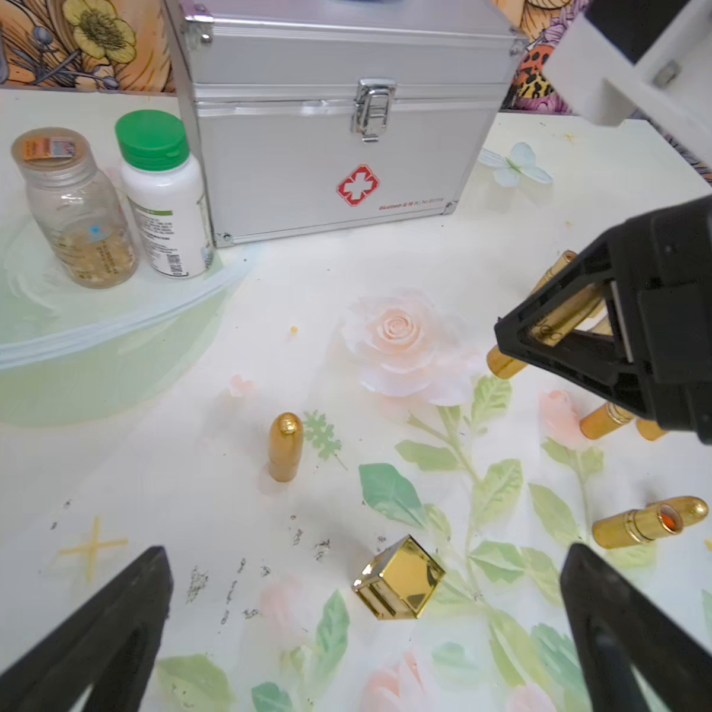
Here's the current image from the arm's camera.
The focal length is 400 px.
gripper-frame offset to the square gold-and-black lipstick at pixel (397, 577)?
A. right by 0 inches / up by 3 inches / forward by 2 inches B. right by 0 inches / down by 3 inches / forward by 2 inches
B. right by 0 inches / down by 3 inches / forward by 2 inches
